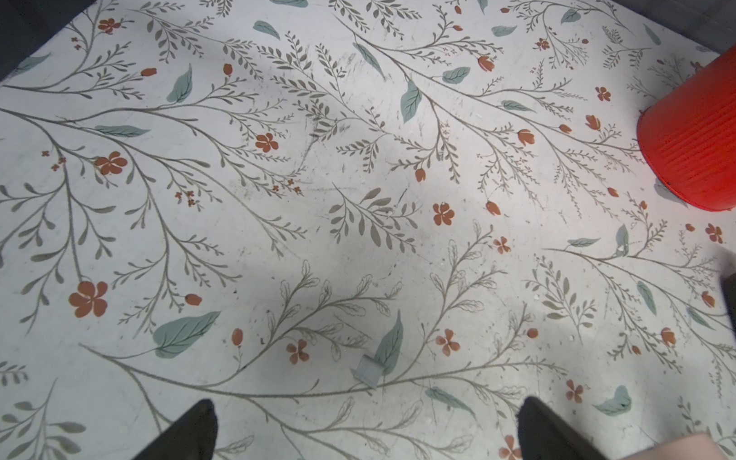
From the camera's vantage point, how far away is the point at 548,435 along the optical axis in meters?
0.078

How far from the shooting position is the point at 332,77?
0.782 feet

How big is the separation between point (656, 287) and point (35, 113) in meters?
0.427

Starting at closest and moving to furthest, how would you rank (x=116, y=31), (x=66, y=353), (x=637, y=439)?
(x=66, y=353) → (x=637, y=439) → (x=116, y=31)

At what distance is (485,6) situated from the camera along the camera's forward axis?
30.4 centimetres

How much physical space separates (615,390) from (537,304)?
0.217ft

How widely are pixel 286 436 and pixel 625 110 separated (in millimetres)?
369

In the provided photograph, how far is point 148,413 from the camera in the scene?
144 millimetres

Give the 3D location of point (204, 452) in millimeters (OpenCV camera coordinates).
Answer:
(-47, 59, 85)

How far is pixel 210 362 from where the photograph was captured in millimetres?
156

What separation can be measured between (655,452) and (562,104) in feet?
0.812

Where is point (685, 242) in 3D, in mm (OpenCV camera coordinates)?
(252, 9, 243)

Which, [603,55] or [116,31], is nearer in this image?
[116,31]

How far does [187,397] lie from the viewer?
14.9cm

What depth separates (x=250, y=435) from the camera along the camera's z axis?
148mm

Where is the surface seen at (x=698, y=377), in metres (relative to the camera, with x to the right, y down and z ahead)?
(0.222, 0.092, 0.202)

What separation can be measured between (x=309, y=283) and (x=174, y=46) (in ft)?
0.619

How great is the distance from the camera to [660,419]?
7.37 inches

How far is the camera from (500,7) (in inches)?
12.12

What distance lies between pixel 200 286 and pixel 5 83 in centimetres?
17.4

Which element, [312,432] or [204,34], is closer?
[312,432]

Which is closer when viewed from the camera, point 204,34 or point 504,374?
point 504,374

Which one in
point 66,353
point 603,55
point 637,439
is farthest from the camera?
point 603,55
